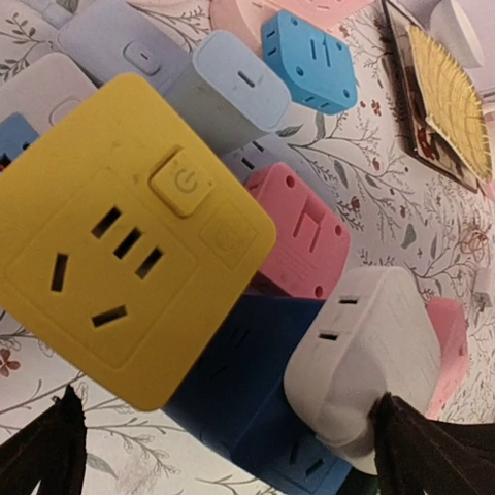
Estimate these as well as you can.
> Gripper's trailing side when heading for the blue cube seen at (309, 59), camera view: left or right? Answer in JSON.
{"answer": "left"}
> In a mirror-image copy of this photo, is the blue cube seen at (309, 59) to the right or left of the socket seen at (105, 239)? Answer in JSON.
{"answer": "left"}
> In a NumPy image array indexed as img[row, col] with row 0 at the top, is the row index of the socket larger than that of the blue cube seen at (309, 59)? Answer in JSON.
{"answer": "yes"}
